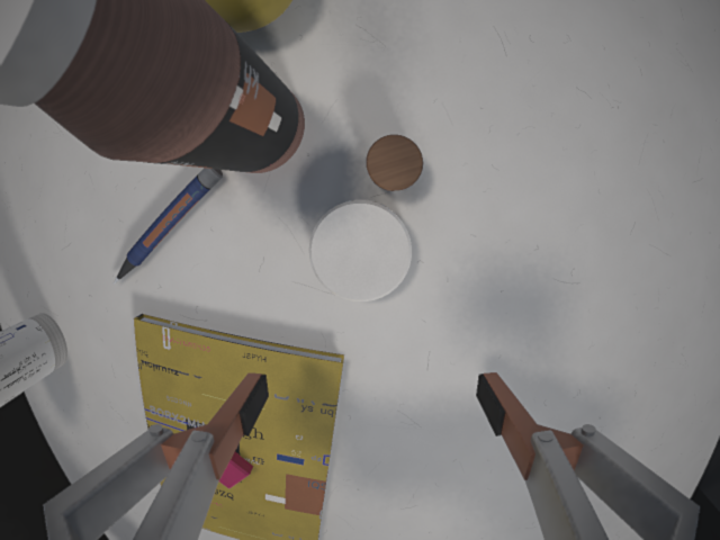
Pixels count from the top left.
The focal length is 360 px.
distance from camera to the pen seen at (169, 218)? A rough figure will do.
Answer: 0.17 meters
distance from camera to the book seen at (280, 435)? A rough figure will do.
Answer: 0.20 meters
distance from camera to the block seen at (235, 470)? A rough figure will do.
Answer: 0.19 meters
distance from camera to the bottle seen at (149, 82)? A rough figure will do.
Answer: 0.06 meters
